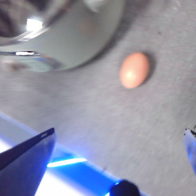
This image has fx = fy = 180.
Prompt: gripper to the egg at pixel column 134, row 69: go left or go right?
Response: right

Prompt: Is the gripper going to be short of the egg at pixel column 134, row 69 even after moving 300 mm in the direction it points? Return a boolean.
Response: false

